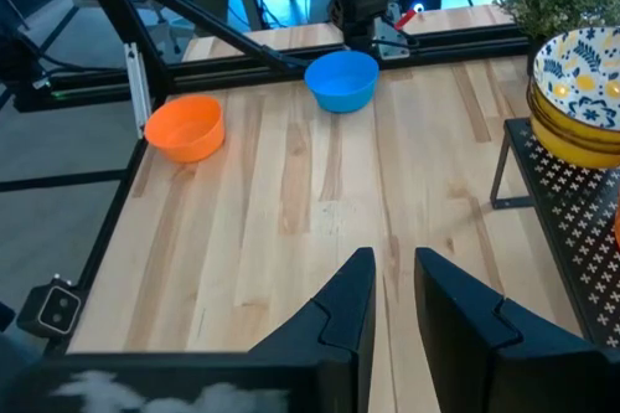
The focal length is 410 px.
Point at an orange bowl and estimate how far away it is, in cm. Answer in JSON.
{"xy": [184, 130], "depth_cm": 64.4}
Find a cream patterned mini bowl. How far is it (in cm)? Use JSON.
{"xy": [594, 92], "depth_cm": 36.3}
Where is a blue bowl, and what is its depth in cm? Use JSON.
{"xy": [340, 77], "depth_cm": 68.9}
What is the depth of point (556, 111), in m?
0.310
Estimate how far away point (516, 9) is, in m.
0.551
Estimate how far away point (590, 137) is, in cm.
30.4
